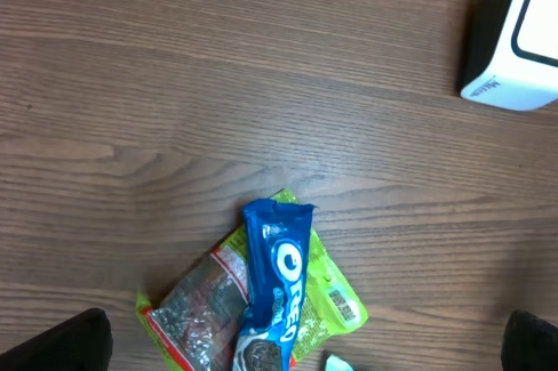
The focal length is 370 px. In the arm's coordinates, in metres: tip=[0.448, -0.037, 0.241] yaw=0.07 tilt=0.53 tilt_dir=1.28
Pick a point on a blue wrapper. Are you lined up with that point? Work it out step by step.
Blue wrapper: at (278, 220)
Spot straight below the gripper: (249, 251)
Error right in the image ≈ 0.022 m
Error up in the image ≈ 0.025 m
Image right, in the arm's axes = (cos(yaw), sin(yaw)) = (cos(0.07), sin(0.07)) = (0.998, 0.070)
Image up, in the arm's axes = (-sin(yaw), cos(yaw)) = (-0.070, 0.998)
Move = error right · image right + error up · image up = 0.022 · (0.998, 0.070) + 0.025 · (-0.070, 0.998) = (0.020, 0.026) m
New position = tip + move = (0.448, -0.037) + (0.020, 0.026) = (0.468, -0.011) m
Length of the move = √(0.020² + 0.026²) = 0.033 m
Lined up (within 0.02 m)? 0.033 ≥ 0.02, so no
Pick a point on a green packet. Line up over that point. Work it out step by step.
Green packet: at (191, 325)
Spot straight below the gripper: (249, 251)
Error right in the image ≈ -0.043 m
Error up in the image ≈ -0.058 m
Image right, in the arm's axes = (cos(yaw), sin(yaw)) = (cos(0.07), sin(0.07)) = (0.998, 0.070)
Image up, in the arm's axes = (-sin(yaw), cos(yaw)) = (-0.070, 0.998)
Move = error right · image right + error up · image up = -0.043 · (0.998, 0.070) + (-0.058) · (-0.070, 0.998) = (-0.039, -0.061) m
New position = tip + move = (0.448, -0.037) + (-0.039, -0.061) = (0.409, -0.098) m
Length of the move = √((-0.039)² + (-0.061)²) = 0.072 m
Lined up already (within 0.02 m)? 0.072 ≥ 0.02, so no
